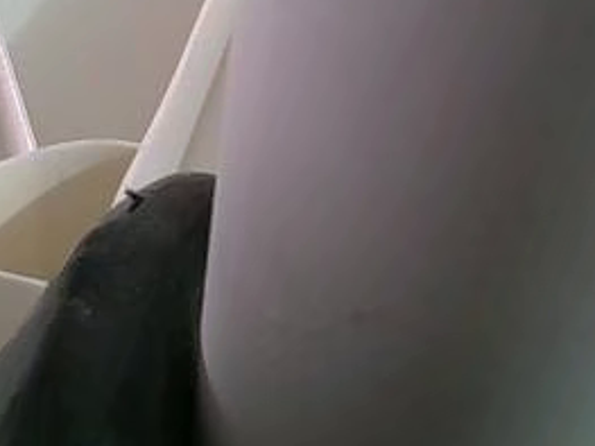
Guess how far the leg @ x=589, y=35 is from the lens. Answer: ~2 in
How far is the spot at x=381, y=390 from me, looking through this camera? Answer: ~2 in
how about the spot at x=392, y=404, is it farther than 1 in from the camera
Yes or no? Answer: yes
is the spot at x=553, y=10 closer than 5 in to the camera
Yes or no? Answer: yes
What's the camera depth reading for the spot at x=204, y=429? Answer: ~3 in
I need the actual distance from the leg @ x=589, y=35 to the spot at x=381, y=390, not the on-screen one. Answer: ~1 in
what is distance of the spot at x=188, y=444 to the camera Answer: ~3 in
